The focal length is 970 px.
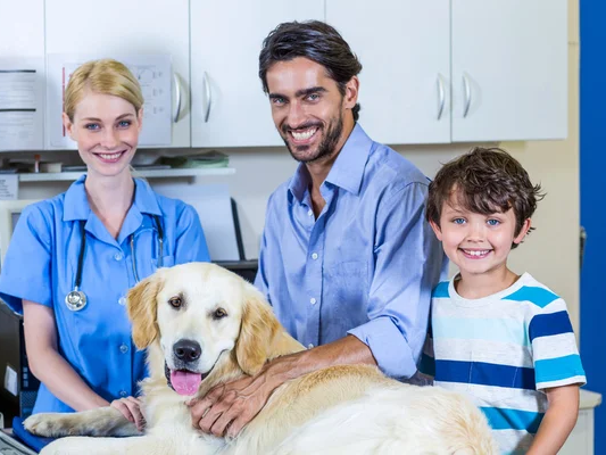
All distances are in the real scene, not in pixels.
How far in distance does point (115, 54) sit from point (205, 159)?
47 centimetres

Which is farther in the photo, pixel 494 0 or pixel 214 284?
pixel 494 0

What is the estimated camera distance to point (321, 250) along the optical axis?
2029 mm

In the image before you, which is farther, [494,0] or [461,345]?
[494,0]

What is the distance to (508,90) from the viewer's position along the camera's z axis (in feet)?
11.6

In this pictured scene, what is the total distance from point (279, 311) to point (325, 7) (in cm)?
143

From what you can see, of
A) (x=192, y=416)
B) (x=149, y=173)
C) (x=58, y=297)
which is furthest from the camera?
(x=149, y=173)

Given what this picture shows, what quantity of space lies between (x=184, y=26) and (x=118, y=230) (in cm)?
95

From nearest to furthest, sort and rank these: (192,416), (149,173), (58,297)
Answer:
(192,416), (58,297), (149,173)

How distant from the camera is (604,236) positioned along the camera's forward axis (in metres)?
4.23

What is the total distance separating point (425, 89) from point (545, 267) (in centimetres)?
109

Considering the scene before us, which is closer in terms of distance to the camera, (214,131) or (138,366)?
(138,366)

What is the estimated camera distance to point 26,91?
2917mm

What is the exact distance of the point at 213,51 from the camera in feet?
10.3

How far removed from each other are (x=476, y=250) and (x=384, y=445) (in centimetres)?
50

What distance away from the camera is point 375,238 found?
6.31 ft

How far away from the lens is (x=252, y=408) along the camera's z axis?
1680mm

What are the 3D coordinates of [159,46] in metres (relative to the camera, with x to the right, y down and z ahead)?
(-0.45, -0.57, 3.05)

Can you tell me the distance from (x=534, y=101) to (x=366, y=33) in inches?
28.2

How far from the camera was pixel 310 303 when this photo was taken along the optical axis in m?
2.05

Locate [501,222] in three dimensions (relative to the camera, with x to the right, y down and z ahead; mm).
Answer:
(358, -9, 1745)

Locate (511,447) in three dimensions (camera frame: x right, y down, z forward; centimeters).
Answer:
(36, 39, 170)

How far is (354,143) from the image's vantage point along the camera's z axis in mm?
2022
